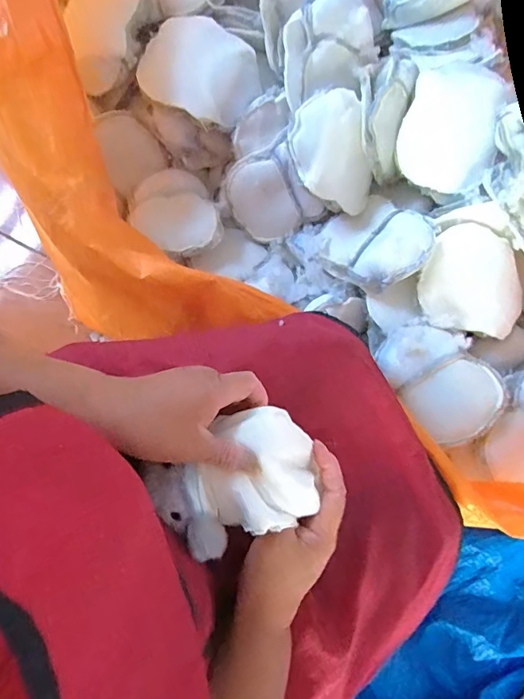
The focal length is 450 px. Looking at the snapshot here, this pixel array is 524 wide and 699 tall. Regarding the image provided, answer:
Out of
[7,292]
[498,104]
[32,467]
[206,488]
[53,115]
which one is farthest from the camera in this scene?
[7,292]

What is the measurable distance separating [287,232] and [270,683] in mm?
596

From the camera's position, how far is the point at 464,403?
1.964 feet

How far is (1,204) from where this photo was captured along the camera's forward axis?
1.946m

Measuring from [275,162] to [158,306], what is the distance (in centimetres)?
27.9

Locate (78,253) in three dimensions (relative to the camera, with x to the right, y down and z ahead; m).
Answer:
(-0.232, -0.122, 0.564)

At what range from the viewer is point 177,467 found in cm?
34.5

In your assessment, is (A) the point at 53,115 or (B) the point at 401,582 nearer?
(B) the point at 401,582

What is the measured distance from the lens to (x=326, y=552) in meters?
0.354

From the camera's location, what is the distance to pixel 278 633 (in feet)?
1.110

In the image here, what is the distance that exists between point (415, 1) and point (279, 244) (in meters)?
0.428

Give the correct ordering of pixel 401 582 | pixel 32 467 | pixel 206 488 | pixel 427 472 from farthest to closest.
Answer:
pixel 427 472
pixel 401 582
pixel 206 488
pixel 32 467

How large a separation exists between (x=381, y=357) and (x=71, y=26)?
71.6 cm

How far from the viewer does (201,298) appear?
594 mm

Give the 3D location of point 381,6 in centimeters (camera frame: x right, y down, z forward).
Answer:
(20.6, -58.9, 76.5)

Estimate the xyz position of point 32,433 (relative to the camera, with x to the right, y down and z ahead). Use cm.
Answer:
(-11.8, 4.3, 22.9)

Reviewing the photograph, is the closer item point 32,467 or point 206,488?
point 32,467

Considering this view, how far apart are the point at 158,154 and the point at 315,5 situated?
1.046 feet

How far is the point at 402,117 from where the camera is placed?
2.054 feet

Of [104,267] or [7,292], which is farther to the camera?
[7,292]

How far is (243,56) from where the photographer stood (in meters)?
0.664

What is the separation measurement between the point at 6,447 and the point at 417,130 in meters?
0.645

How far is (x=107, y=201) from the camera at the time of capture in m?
0.587
